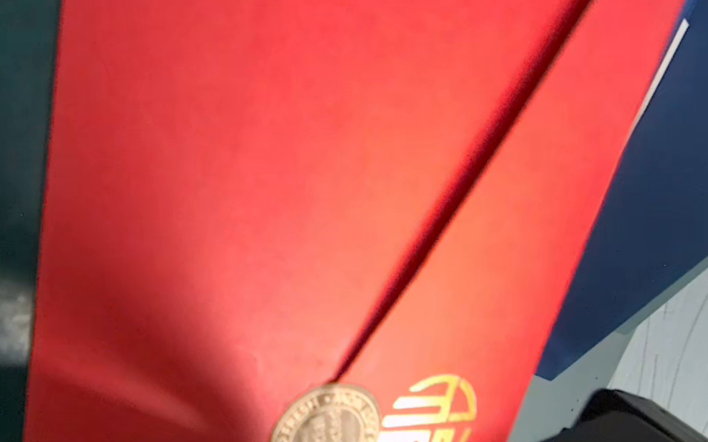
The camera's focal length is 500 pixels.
(1) If you stretched a string from pixel (x=228, y=141) straight to pixel (x=189, y=37), how long would it be, in cm?
Solution: ~1.5 cm
(2) Which object, pixel (x=291, y=178) or pixel (x=477, y=396), has more distance to the camera?
Solution: pixel (x=477, y=396)
(3) Range to pixel (x=181, y=122), in cm?
Solution: ~6.7 cm
(4) In three-dimensional space, how far apart are pixel (x=181, y=122) and pixel (x=147, y=412), in cm?
Solution: ~4.7 cm
